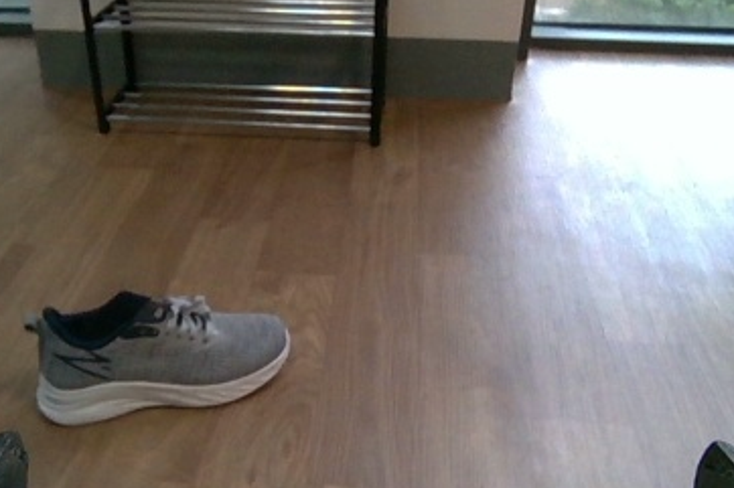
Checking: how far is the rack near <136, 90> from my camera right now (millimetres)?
1657mm
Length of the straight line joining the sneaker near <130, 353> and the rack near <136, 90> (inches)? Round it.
39in
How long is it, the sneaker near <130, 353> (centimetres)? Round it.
27cm
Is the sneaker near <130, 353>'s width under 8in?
yep
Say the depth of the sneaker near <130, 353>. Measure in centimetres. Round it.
81cm
